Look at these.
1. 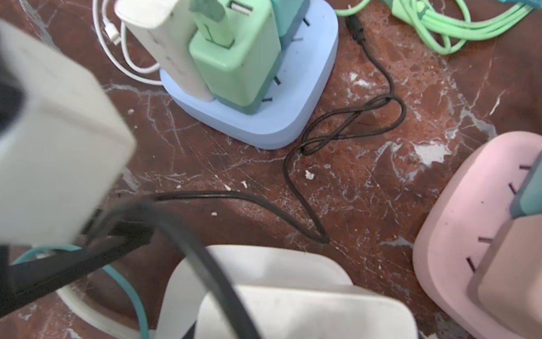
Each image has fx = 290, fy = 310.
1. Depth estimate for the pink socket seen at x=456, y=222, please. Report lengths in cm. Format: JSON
{"result_cm": 13.8}
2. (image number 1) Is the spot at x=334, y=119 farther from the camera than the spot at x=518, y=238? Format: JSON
{"result": true}
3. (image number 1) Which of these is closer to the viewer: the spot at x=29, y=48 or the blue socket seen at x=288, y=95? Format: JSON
{"result": "spot at x=29, y=48"}
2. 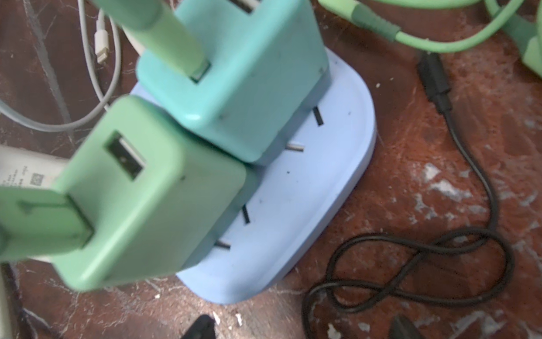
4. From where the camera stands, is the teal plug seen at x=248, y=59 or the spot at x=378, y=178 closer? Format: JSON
{"result": "teal plug seen at x=248, y=59"}
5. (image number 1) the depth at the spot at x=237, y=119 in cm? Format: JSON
{"result_cm": 17.3}
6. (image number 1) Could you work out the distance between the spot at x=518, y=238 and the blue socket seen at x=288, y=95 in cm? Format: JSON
{"result_cm": 12.7}
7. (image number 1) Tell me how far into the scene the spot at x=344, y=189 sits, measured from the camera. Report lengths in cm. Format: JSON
{"result_cm": 18.2}
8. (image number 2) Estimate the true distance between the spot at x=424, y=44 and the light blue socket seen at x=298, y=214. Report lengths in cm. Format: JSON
{"result_cm": 8.2}
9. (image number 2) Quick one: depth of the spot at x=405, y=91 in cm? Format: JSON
{"result_cm": 12.5}
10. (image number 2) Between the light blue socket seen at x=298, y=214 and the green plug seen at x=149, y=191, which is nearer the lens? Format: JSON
{"result": "green plug"}
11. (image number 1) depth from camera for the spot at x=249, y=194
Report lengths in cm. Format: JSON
{"result_cm": 19.3}
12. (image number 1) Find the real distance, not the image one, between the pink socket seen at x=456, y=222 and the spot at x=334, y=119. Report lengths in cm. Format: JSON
{"result_cm": 9.3}
